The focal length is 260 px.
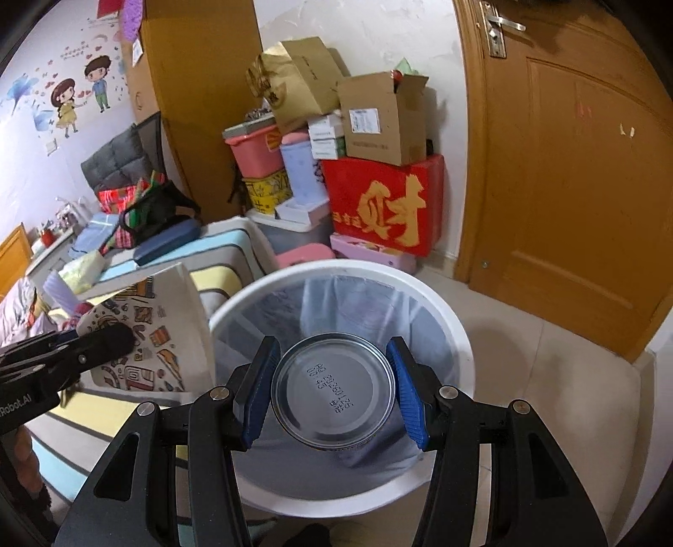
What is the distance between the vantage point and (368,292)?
267mm

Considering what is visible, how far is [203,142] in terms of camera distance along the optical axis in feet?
2.887

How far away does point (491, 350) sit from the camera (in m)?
0.662

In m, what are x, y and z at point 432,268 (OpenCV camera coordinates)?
(0.404, -0.042, 0.973)

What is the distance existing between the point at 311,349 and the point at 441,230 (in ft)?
2.866

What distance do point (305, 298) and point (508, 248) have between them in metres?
0.711

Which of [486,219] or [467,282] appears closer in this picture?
[486,219]

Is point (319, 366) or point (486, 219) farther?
point (486, 219)

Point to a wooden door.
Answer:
(568, 168)

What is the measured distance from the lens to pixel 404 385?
8.6cm

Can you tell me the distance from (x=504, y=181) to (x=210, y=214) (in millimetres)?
1133

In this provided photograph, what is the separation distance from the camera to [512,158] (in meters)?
0.511

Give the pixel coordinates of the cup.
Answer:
(156,337)

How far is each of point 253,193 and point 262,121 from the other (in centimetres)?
32.5

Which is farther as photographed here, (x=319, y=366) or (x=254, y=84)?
(x=254, y=84)

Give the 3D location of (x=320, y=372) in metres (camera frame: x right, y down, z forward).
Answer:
(-0.004, 0.037, 0.099)

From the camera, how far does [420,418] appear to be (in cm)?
6.7

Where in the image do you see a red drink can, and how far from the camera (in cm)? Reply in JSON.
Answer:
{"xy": [335, 394], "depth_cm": 9.4}

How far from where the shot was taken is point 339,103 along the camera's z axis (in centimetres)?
67.2

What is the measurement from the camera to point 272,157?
0.939 meters
